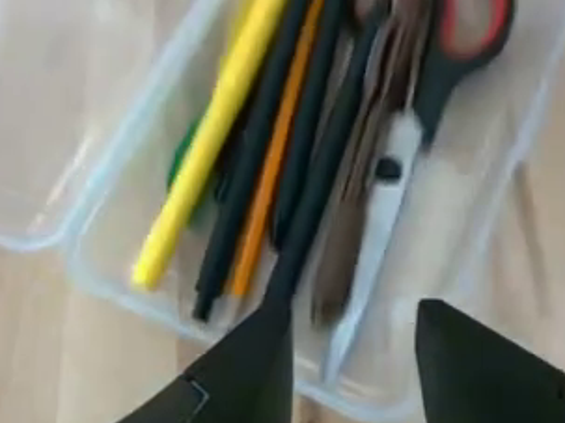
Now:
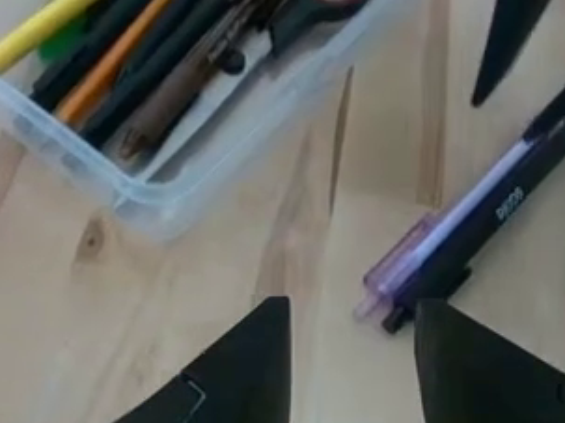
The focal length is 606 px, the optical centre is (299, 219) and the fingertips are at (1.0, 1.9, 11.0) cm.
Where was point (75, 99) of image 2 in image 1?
[239, 274]
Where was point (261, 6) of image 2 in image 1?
[398, 87]
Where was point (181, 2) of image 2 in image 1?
[308, 112]
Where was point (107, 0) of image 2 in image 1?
[232, 146]
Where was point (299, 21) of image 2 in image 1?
[442, 88]
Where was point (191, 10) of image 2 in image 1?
[320, 116]
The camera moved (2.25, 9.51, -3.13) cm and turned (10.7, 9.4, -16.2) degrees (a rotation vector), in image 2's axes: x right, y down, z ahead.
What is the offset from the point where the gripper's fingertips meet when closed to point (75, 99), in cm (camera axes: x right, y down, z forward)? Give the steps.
In image 1: (239, 274)
Lens distortion: small
With the camera's turn undone = (239, 274) rotated by (-10.7, -9.4, 16.2) degrees = (103, 359)
Disparity in y = 359 - 99 = 260 px
Pixels from centre = 359 - 219 = 140 px
Depth = (focal length * move down - pixels from centre * move ahead) / disparity = (606 * 9.51 - 140 * (-3.13)) / 260 = (5763.06 - (-438.2)) / 260 = 6201.26 / 260 = 23.9 cm
Right of the camera = (x - centre x) * depth / focal length = (75 - 299) * 23.9 / 606 = -8.8 cm
Down from the camera = (y - centre y) * depth / focal length = (99 - 219) * 23.9 / 606 = -4.7 cm
From the fingertips = (right, down, depth) - fingertips = (-8.8, -4.7, 23.9) - (1.0, 1.9, 11.0) = (-9.8, -6.6, 12.9) cm
Between the fingers? no
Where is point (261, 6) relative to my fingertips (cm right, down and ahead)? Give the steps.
In image 1: (398, 87)
Lens distortion: small
With the camera's turn undone = (398, 87) rotated by (-10.7, -9.4, 16.2) degrees = (314, 220)
Disparity in y = 220 - 6 = 214 px
Pixels from centre = 220 - 219 = 1 px
Depth = (focal length * move down - pixels from centre * move ahead) / disparity = (606 * 9.51 - 1 * (-3.13)) / 214 = (5763.06 - (-3.13)) / 214 = 5766.19 / 214 = 26.9 cm
Right of the camera = (x - centre x) * depth / focal length = (261 - 299) * 26.9 / 606 = -1.7 cm
Down from the camera = (y - centre y) * depth / focal length = (6 - 219) * 26.9 / 606 = -9.5 cm
From the fingertips = (right, down, depth) - fingertips = (-1.7, -9.5, 26.9) - (1.0, 1.9, 11.0) = (-2.7, -11.4, 15.9) cm
Between the fingers? no
